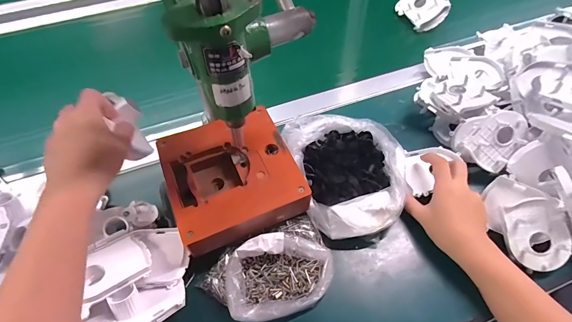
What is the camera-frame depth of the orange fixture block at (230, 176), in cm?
40.7
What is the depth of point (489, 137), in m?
0.429
